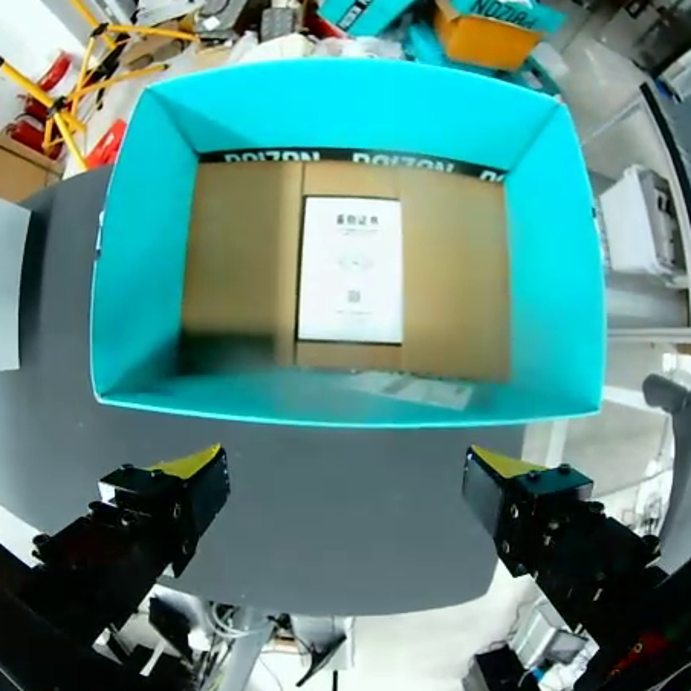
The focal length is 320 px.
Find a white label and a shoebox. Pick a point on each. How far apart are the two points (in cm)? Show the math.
White label: pixel (352, 301), depth: about 34.7 cm
Shoebox: pixel (366, 263), depth: about 34.7 cm
Difference across the image: about 4.5 cm
Depth difference = 34.7 - 34.7 = 0.0 cm
Straight-line distance = sqrt(difference across the image^2 + depth difference^2) = sqrt(4.5^2 + 0.0^2) = 4.5 cm
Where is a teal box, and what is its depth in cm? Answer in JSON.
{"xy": [519, 133], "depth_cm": 25.2}
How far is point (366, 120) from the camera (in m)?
0.267
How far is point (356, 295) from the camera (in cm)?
34.7
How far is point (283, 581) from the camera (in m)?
0.352
